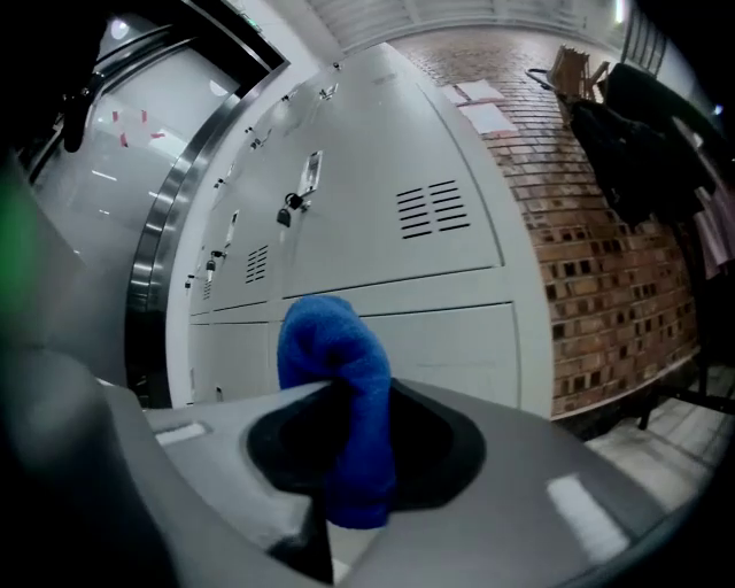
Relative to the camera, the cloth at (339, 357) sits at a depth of 9 centimeters.
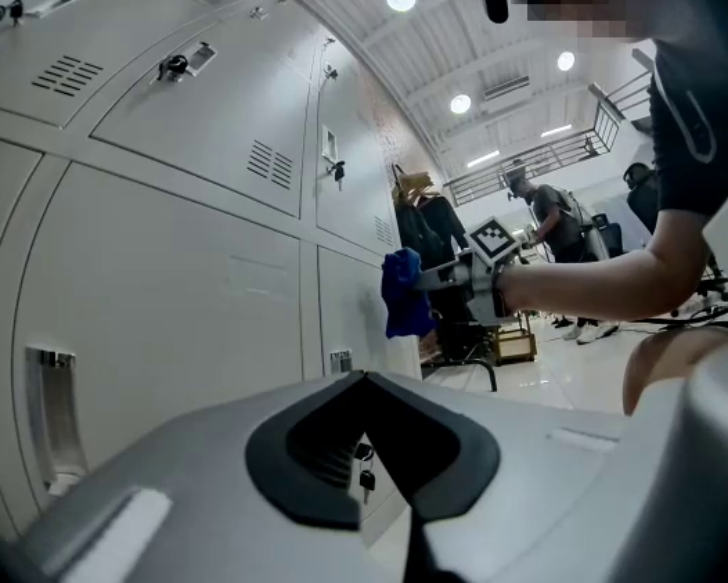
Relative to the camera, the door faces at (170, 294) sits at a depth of 13 centimeters.
